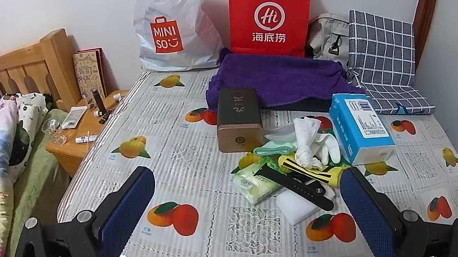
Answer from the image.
Which border of the frame, left or right, lies furthest from the blue tissue pack?
left

If the green wipes packet at (255,179) is handed over to where the blue tissue pack sits, which way does it travel in the image, right or left?
right

